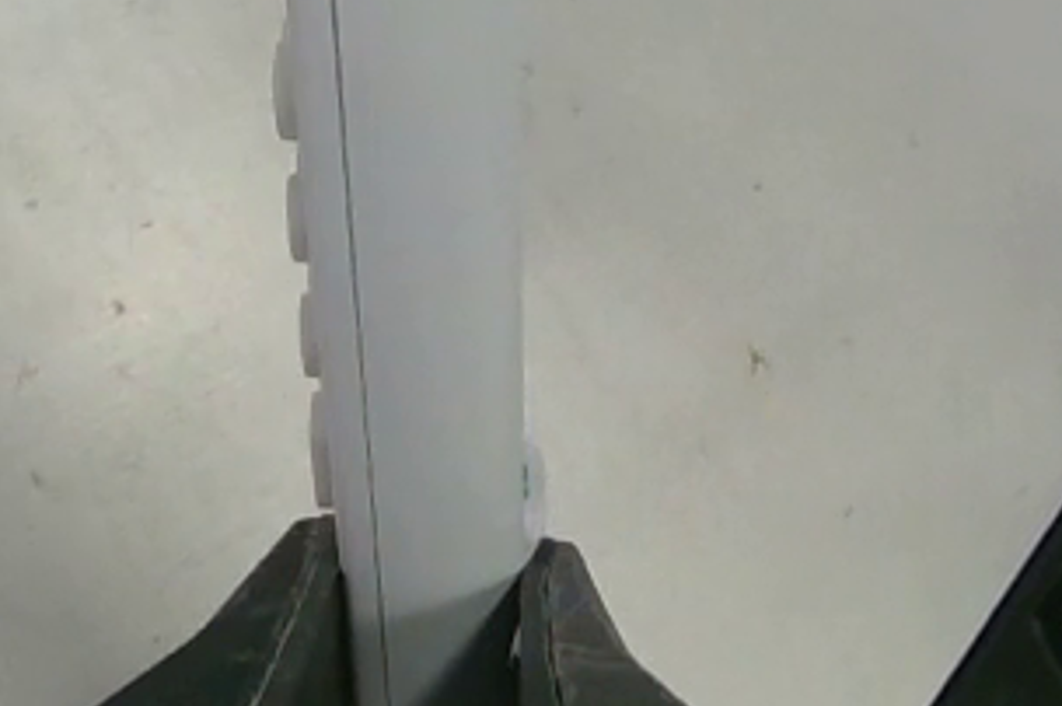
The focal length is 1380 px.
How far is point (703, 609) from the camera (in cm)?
33.6
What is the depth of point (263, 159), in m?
0.30
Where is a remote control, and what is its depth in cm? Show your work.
Position in the image: (396, 249)
Endpoints: (305, 359), (521, 354)
Span in pixels = sqrt((521 - 305)**2 + (359 - 354)**2) = 216 px
True span ~ 1.8 cm
Depth = focal length * true span / span in pixels = 1380 * 1.8 / 216 = 11.5 cm
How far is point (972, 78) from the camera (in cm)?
52.8
